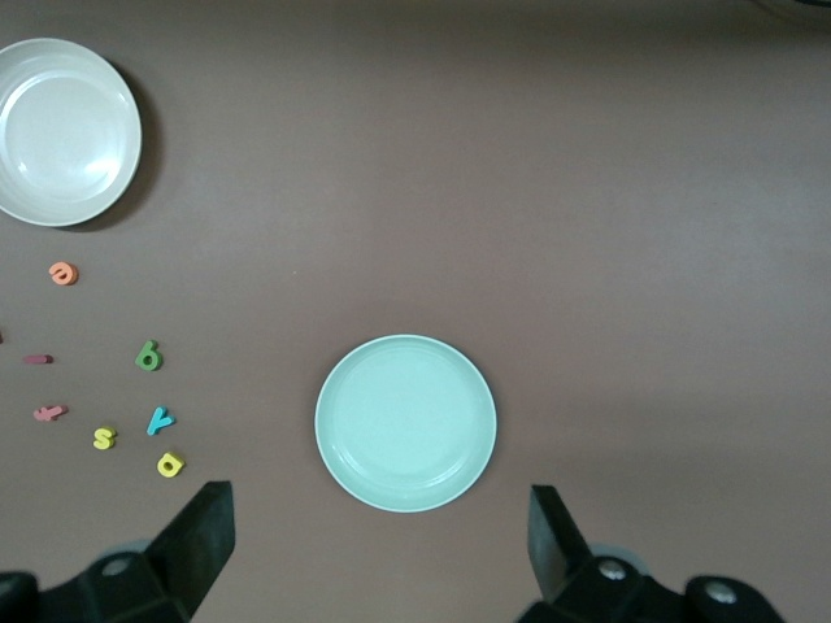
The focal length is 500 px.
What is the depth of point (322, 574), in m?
0.586
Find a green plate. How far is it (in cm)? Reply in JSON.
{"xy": [404, 422], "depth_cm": 56.6}
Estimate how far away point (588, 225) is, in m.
0.550
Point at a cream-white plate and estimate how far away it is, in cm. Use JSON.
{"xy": [66, 129], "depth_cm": 55.8}
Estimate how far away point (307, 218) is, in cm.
56.0
